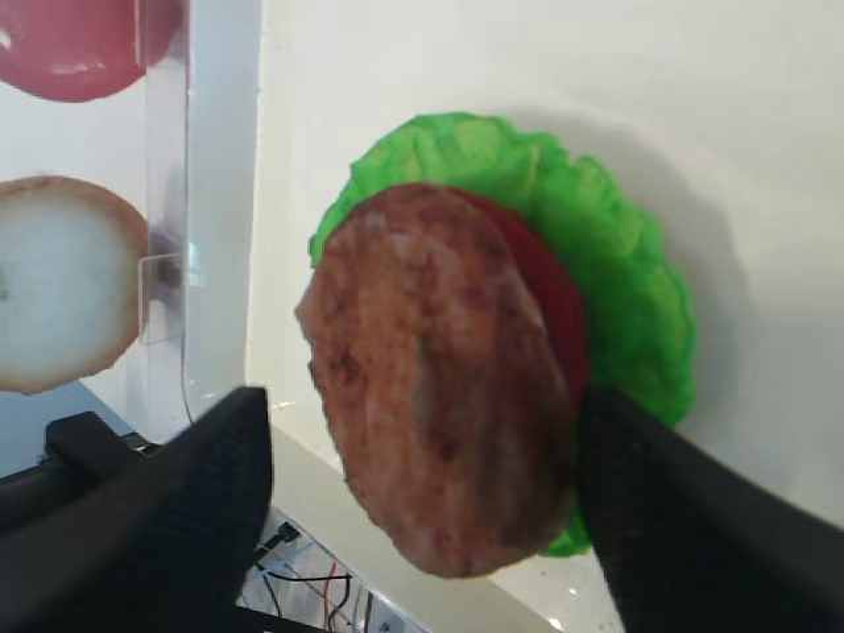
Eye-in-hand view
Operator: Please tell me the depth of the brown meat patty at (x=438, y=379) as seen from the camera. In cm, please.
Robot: 12.1 cm
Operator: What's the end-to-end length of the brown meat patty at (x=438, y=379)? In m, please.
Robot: 0.077 m
